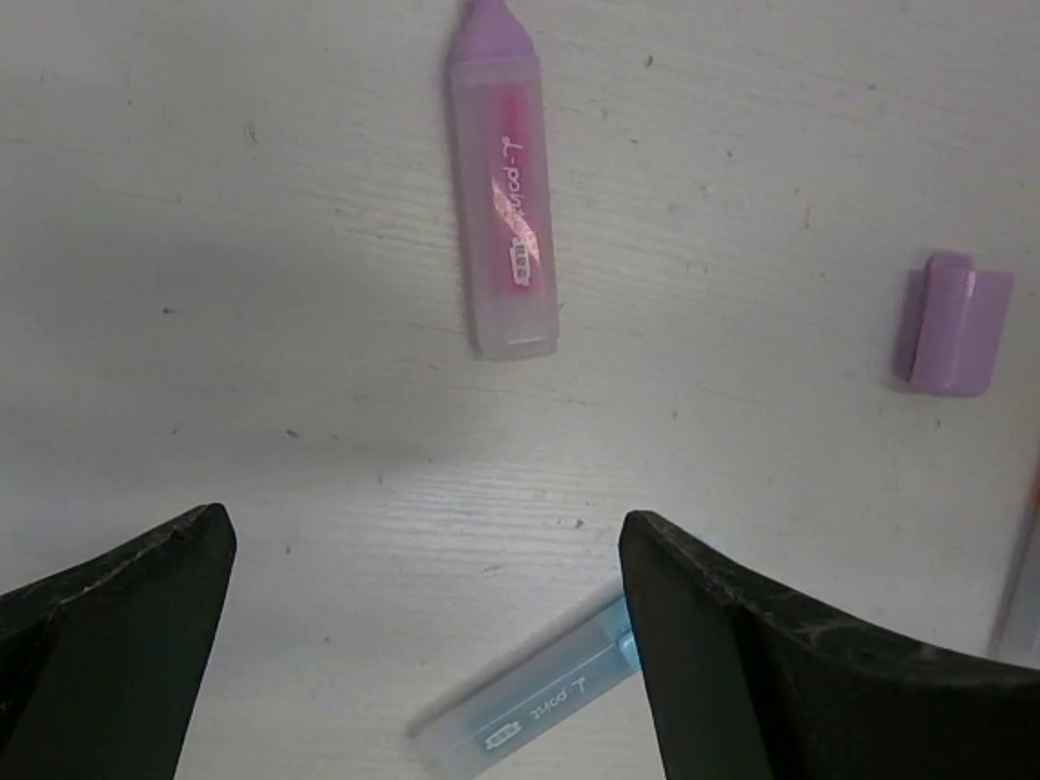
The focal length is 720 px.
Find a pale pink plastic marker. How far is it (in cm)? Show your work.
Pixel: (496, 77)
Edges: (460, 182), (547, 176)
Size in pixels = √((547 - 460)² + (182 - 176)²) = 87 px
Real size ≈ 2.4 cm
Distance from the camera = focal length · real size / size in pixels = 720 · 2.4 / 87 = 19.9 cm
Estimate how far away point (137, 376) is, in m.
0.20
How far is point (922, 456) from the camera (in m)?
0.25
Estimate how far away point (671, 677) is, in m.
0.12
